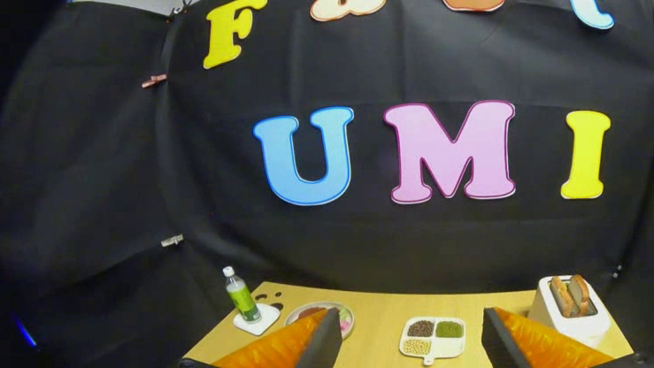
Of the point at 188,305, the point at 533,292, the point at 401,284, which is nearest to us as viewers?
the point at 533,292

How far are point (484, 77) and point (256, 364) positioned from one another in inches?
30.12

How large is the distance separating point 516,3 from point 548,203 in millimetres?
658

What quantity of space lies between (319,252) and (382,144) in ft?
1.459

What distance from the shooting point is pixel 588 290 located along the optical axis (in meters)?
0.333

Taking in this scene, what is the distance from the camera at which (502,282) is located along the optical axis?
0.713 metres

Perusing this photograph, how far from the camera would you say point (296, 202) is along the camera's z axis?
908 millimetres

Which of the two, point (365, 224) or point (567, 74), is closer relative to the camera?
point (567, 74)

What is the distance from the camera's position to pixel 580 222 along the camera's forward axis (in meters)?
0.581

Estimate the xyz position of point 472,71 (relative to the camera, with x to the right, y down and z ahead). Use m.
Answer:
(0.340, -0.337, 0.613)

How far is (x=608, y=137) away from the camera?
494mm

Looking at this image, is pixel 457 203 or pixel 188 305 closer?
pixel 457 203

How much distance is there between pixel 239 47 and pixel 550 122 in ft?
3.242

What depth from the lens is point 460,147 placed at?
0.674m

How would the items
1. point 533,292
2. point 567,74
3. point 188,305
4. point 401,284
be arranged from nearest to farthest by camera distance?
point 567,74
point 533,292
point 401,284
point 188,305

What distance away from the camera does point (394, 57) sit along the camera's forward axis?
682mm

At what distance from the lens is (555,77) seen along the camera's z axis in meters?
0.525

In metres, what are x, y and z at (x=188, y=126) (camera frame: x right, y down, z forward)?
(-0.552, -0.255, 1.021)

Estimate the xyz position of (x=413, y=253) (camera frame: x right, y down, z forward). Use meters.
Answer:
(0.248, 0.234, 0.798)

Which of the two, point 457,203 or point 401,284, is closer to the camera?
point 457,203

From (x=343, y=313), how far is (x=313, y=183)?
447mm

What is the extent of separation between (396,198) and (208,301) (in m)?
0.991

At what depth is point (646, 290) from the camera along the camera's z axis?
1.340 ft
